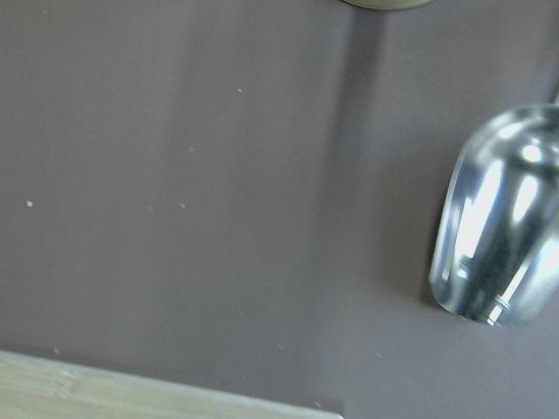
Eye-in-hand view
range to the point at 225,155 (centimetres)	35
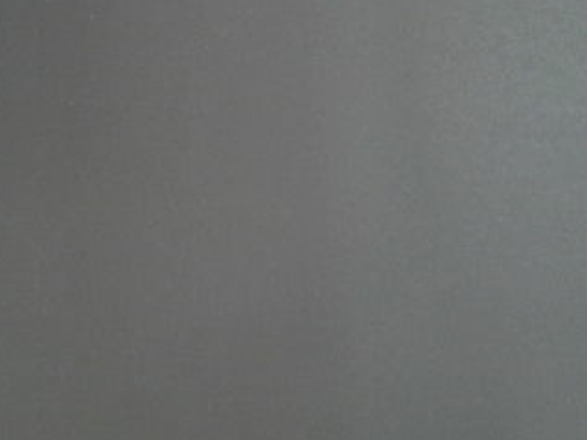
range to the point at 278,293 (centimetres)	26
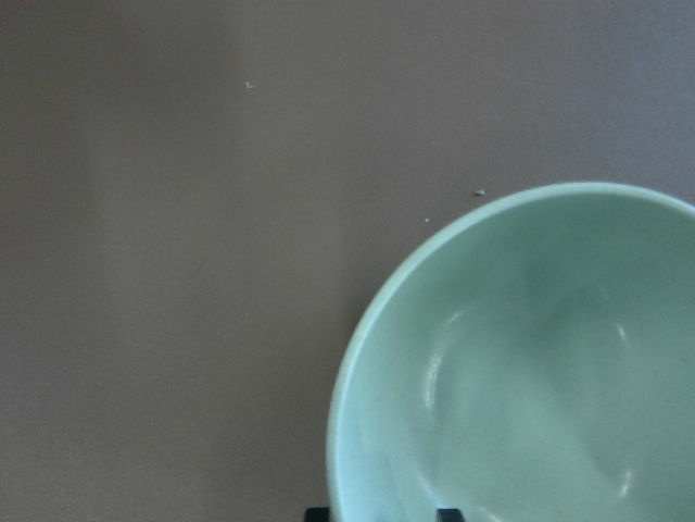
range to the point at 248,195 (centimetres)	18
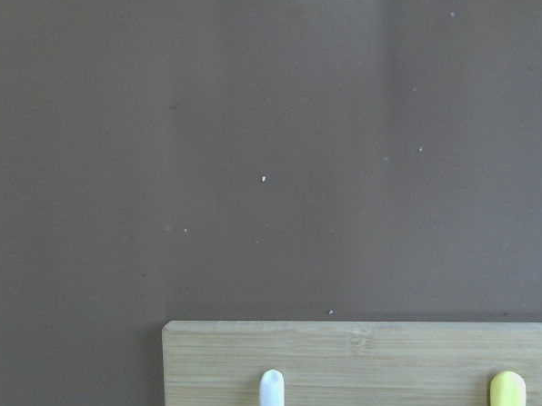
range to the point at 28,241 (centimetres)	34
